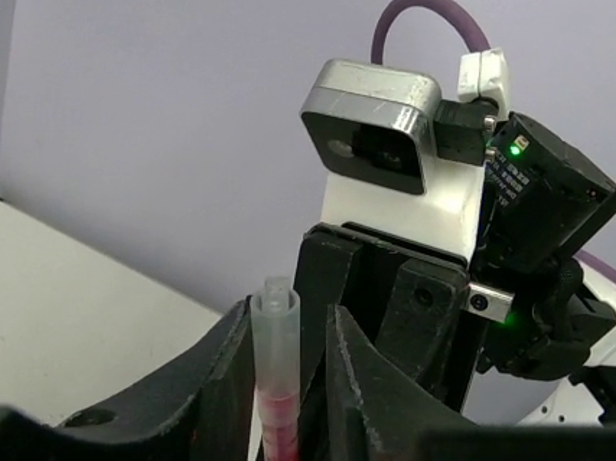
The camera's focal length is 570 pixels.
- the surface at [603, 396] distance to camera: 48.9 cm
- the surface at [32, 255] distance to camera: 81.4 cm
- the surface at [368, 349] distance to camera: 10.8 cm
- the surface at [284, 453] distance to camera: 15.7 cm
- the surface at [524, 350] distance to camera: 29.2 cm
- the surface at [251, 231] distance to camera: 83.8 cm
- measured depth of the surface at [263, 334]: 13.2 cm
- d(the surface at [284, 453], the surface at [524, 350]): 18.1 cm
